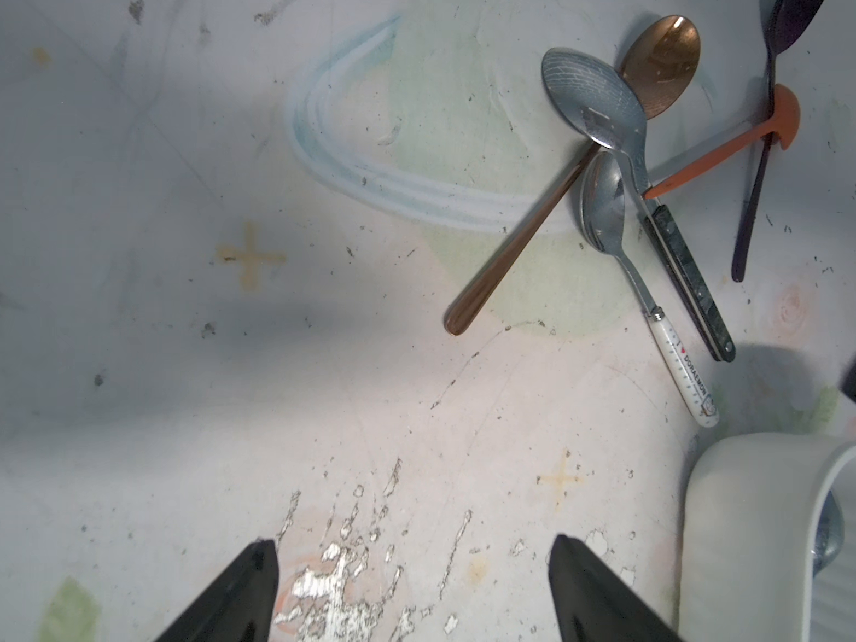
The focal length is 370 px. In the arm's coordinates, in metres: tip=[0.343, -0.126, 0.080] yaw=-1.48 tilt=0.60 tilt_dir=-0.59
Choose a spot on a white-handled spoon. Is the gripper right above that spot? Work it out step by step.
White-handled spoon: at (681, 366)
Where the gripper would land: (354, 450)
Gap right in the picture ≈ 0.195 m
Gap up in the picture ≈ 0.026 m
Picture right, in the arm's axes = (cos(yaw), sin(yaw)) = (cos(-1.48), sin(-1.48)) = (0.091, -0.996)
Picture up, in the arm's axes = (-sin(yaw), cos(yaw)) = (0.996, 0.091)
Move = gap right × picture right + gap up × picture up = 0.195 × (0.091, -0.996) + 0.026 × (0.996, 0.091) = (0.044, -0.192) m
Target = tip + move = (0.343, -0.126) + (0.044, -0.192) = (0.387, -0.318) m
Length of the move = √(0.044² + (-0.192)²) = 0.197 m
Lined up (within 0.02 m)? 0.197 ≥ 0.02, so no
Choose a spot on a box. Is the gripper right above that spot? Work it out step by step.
Box: at (741, 526)
Where the gripper would land: (354, 450)
Gap right in the picture ≈ 0.202 m
Gap up in the picture ≈ -0.053 m
Picture right, in the arm's axes = (cos(yaw), sin(yaw)) = (cos(-1.48), sin(-1.48)) = (0.091, -0.996)
Picture up, in the arm's axes = (-sin(yaw), cos(yaw)) = (0.996, 0.091)
Move = gap right × picture right + gap up × picture up = 0.202 × (0.091, -0.996) + (-0.053) × (0.996, 0.091) = (-0.034, -0.206) m
Target = tip + move = (0.343, -0.126) + (-0.034, -0.206) = (0.309, -0.332) m
Length of the move = √((-0.034)² + (-0.206)²) = 0.209 m
Lined up (within 0.02 m)? 0.209 ≥ 0.02, so no
